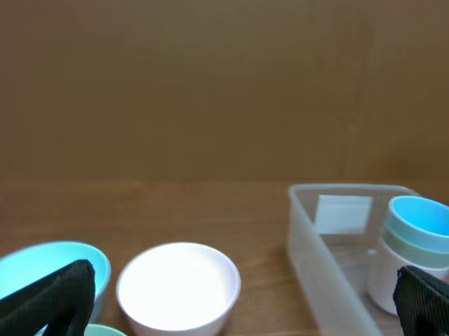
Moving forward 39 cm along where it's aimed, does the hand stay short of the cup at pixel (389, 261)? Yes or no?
no
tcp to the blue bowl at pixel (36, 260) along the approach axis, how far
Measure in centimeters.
Around 18.1 cm forward.
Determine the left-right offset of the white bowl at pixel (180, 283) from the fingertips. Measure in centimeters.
7.7 cm left or so.
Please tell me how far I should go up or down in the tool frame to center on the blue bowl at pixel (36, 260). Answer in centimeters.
The gripper should go 16.6 cm down.
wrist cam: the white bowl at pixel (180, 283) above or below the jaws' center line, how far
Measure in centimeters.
Around 20.4 cm down, I think.
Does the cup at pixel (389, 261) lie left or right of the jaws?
Right!
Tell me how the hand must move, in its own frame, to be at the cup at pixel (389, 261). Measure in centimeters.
Move 15.2 cm right, 16.0 cm down and 17.6 cm forward.
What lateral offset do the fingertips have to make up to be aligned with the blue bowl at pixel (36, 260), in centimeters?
Around 22.9 cm left.
